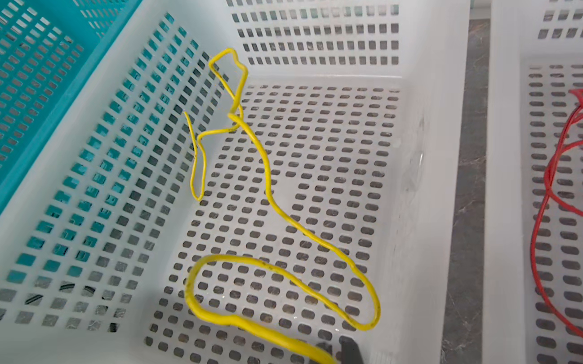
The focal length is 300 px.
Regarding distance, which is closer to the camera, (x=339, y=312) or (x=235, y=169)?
(x=339, y=312)

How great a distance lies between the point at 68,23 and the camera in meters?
0.473

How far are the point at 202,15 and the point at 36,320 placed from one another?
0.265 meters

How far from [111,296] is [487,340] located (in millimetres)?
264

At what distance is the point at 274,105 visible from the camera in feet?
1.054

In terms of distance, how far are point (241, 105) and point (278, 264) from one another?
170 mm

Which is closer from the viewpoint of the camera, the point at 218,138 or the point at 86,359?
the point at 86,359

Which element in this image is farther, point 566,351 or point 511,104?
point 566,351

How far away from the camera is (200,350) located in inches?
9.38

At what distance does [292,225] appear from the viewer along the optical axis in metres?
0.257

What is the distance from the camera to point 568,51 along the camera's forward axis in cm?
22.7

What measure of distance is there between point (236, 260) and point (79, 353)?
11.8 centimetres

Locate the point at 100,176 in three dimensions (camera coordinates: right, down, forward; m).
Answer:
(-0.142, -0.003, 0.255)

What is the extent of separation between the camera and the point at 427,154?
5.25 inches

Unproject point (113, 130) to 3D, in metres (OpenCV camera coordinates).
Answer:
(-0.135, -0.037, 0.261)

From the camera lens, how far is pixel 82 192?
0.245m

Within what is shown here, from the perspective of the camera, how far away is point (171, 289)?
0.278 metres
